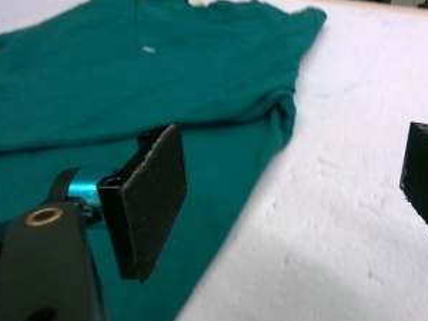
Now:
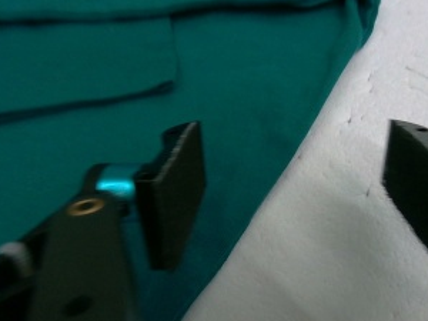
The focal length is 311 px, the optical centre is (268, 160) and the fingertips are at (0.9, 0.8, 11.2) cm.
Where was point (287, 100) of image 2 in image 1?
[224, 194]
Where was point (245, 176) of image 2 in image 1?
[191, 256]
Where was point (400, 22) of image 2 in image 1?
[315, 125]
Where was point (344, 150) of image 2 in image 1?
[269, 228]
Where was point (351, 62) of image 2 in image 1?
[273, 159]
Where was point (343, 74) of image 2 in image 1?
[270, 169]
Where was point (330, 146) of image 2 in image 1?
[258, 226]
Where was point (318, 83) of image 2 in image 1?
[247, 178]
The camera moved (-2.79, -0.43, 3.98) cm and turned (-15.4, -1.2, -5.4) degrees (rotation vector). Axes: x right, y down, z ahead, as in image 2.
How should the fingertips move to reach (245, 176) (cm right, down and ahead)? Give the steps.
Match in image 1: (191, 256)
Lens distortion: small
Corrected for the turn = (191, 256) rotated by (15.4, 1.2, 5.4) degrees = (196, 162)
Parallax in x = 196 − 245 = -49 px
Pixels from centre = 196 − 268 = -72 px
Depth = (focal length × move right − pixels from centre × move ahead) / parallax = (311 × (-2.79) − (-72) × 3.98) / (-49) = (-867.69 − (-286.56)) / (-49) = -581.13 / (-49) = 11.9 cm
Right of the camera = (x − centre x) × depth / focal length = (245 − 268) × 11.9 / 311 = -0.9 cm
Down from the camera = (y − centre y) × depth / focal length = (176 − 160) × 11.9 / 311 = 0.6 cm
Offset = (right, down, depth) − fingertips = (-0.9, 0.6, 11.9) − (0.9, 0.8, 11.2) = (-1.8, -0.2, 0.7) cm
Would closing now pinch that exact spot? maybe
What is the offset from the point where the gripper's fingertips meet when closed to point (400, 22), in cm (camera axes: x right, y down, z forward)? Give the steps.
Match in image 1: (315, 125)
Lens distortion: small
Corrected for the turn = (315, 125) rotated by (15.4, 1.2, 5.4) degrees = (333, 41)
Parallax in x = 333 − 400 = -67 px
Pixels from centre = 333 − 268 = 65 px
Depth = (focal length × move right − pixels from centre × move ahead) / parallax = (311 × (-2.79) − 65 × 3.98) / (-67) = (-867.69 − 258.7) / (-67) = -1126.39 / (-67) = 16.8 cm
Right of the camera = (x − centre x) × depth / focal length = (400 − 268) × 16.8 / 311 = 7.1 cm
Down from the camera = (y − centre y) × depth / focal length = (22 − 160) × 16.8 / 311 = -7.5 cm
Offset = (right, down, depth) − fingertips = (7.1, -7.5, 16.8) − (0.9, 0.8, 11.2) = (6.2, -8.3, 5.6) cm
Would closing now pinch that exact spot? no
